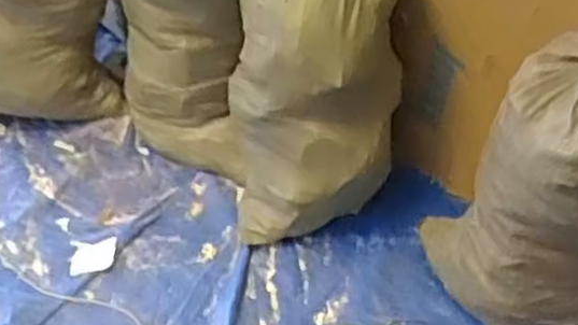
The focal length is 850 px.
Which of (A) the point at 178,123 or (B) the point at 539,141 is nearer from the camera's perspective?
(B) the point at 539,141

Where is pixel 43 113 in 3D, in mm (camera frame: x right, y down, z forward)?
(-570, -111, 2064)

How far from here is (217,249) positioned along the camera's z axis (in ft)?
5.955

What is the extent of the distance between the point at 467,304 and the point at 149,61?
2.744ft

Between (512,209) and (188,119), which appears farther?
(188,119)

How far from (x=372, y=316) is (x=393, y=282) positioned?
0.100m

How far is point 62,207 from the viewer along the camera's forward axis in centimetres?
191.4

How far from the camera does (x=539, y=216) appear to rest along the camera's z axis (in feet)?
4.575

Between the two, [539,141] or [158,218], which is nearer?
[539,141]

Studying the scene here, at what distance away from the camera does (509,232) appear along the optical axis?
144.6cm

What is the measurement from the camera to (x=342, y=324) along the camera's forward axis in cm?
168.1

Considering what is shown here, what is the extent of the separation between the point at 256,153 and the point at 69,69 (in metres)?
0.531

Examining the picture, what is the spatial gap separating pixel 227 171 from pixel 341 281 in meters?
0.375

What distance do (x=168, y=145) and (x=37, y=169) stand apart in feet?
1.014

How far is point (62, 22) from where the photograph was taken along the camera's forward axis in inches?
74.78

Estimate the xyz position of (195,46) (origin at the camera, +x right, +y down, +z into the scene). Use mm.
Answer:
(-192, -238, 1812)

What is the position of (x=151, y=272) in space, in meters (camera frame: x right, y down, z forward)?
(-0.286, 0.232, 1.789)

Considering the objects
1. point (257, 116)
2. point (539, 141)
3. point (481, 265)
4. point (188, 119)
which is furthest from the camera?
point (188, 119)

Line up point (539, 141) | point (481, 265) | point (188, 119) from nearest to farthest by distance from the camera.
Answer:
point (539, 141), point (481, 265), point (188, 119)

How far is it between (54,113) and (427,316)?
3.287 feet

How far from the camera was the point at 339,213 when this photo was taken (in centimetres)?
179.0

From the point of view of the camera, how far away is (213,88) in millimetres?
1869

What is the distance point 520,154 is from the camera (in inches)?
54.70
